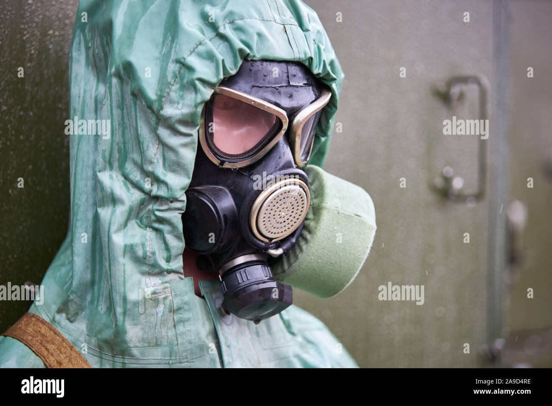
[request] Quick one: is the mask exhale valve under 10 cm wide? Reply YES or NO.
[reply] YES
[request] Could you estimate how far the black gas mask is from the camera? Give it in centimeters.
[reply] 72.1 cm
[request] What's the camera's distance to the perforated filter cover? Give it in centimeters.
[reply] 72.3 cm
